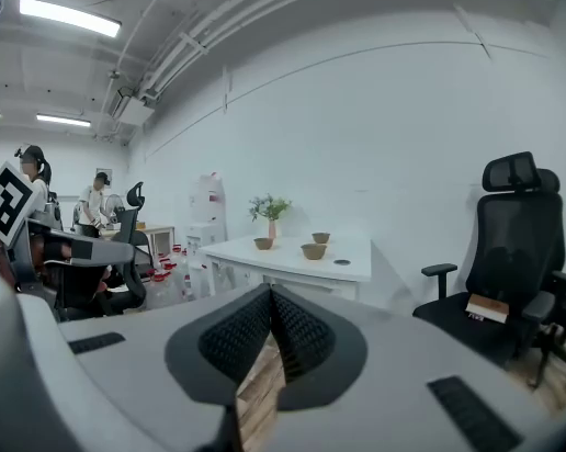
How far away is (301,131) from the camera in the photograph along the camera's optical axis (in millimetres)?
1174

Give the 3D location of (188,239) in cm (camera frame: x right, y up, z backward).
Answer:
(-94.5, -15.5, -151.1)

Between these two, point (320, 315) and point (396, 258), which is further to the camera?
point (396, 258)

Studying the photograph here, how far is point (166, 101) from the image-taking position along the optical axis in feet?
7.70

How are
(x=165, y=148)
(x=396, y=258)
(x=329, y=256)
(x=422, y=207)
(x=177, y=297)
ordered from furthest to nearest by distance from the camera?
(x=165, y=148) → (x=177, y=297) → (x=396, y=258) → (x=422, y=207) → (x=329, y=256)

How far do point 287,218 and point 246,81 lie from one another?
156.2 centimetres

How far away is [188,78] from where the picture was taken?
76.21 inches

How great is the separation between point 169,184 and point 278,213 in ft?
7.11

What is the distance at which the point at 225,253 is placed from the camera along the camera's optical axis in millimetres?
834

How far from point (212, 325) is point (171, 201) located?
283.0 centimetres

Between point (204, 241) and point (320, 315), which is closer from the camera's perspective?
point (320, 315)

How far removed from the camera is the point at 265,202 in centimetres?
112.8

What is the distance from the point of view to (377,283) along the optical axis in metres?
1.04

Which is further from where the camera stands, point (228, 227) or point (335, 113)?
point (228, 227)

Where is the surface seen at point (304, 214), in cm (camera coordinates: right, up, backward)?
(16.2, 8.6, -124.5)

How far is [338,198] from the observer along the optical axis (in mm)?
1112

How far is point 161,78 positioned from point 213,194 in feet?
6.95

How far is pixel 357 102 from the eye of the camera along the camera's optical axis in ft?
3.10

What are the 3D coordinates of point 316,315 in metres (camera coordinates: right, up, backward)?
(0.016, -0.042, -0.074)

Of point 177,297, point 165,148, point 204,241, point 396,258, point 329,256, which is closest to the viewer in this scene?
point 329,256

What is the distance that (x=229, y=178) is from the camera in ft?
5.20

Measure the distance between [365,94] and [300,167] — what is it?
73.5cm

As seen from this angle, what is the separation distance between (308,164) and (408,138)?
0.71 metres
